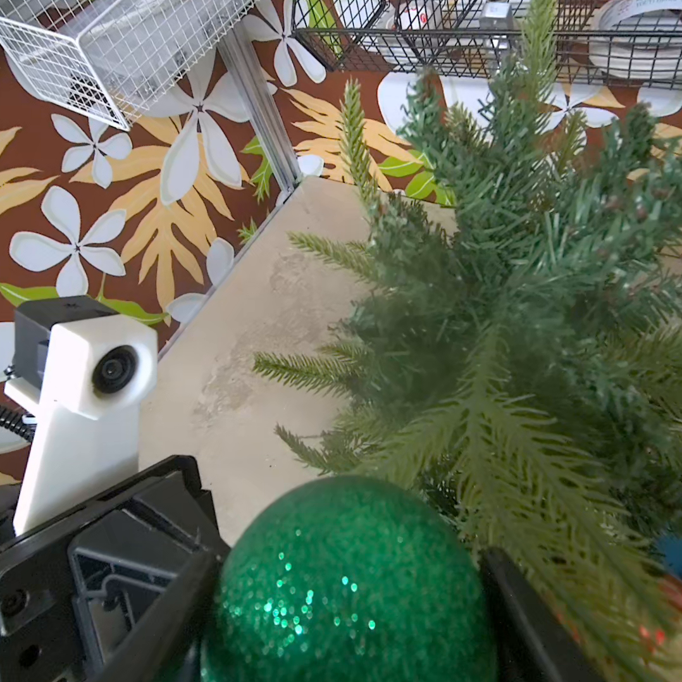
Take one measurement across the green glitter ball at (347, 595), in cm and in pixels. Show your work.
Real size ≈ 4.8 cm
Edge pixels: (216, 595), (483, 595)
Size in pixels = 483 - 216 = 267 px
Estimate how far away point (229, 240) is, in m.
0.79
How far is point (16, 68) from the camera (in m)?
0.46
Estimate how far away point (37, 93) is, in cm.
47.9
